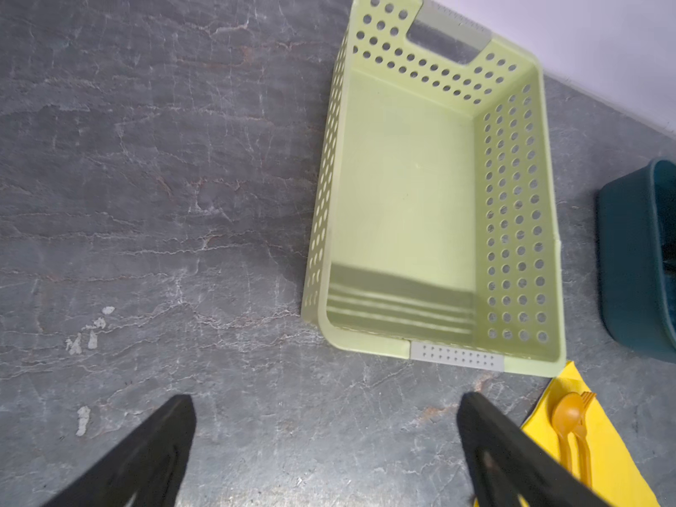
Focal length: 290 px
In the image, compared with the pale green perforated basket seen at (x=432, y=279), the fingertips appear lower.
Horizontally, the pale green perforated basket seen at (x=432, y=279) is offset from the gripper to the right.
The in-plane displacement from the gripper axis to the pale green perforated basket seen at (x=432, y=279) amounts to 12.1 cm to the right and 7.2 cm down.
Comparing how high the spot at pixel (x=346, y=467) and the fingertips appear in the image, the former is lower.
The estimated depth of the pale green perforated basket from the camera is 30.0 cm.
